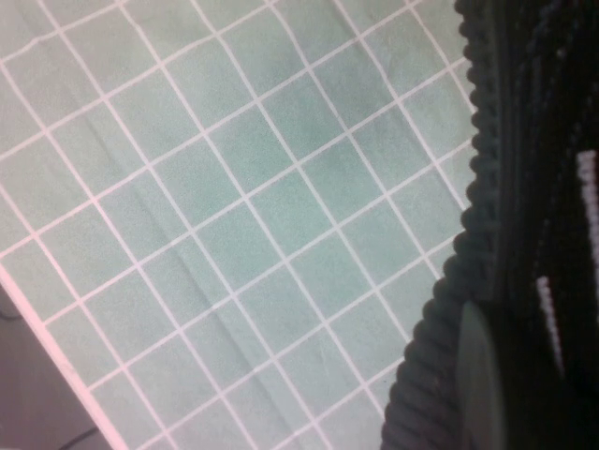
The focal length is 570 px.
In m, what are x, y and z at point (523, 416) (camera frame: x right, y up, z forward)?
(0.029, -0.023, 0.073)

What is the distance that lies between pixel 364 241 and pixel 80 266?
181 millimetres

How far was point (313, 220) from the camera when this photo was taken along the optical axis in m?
0.373

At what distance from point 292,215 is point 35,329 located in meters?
0.174

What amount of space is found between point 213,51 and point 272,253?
0.444 feet

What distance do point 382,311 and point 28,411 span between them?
22.9 centimetres

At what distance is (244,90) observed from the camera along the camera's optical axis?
0.368 m

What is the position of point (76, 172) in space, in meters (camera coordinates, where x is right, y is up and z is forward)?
(-0.137, 0.040, 0.354)

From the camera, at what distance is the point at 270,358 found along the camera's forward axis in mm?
368

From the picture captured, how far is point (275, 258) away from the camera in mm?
369

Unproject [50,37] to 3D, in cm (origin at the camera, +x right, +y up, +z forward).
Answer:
(-15.2, 12.3, 35.3)

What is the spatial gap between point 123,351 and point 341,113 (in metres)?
0.207

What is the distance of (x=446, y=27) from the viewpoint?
1.265ft

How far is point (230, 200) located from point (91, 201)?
0.282 feet

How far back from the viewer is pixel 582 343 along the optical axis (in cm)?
9.5

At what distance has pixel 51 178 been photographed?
0.352m

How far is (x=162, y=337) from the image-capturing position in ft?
1.178

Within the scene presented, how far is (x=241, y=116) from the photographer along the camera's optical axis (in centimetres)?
36.8
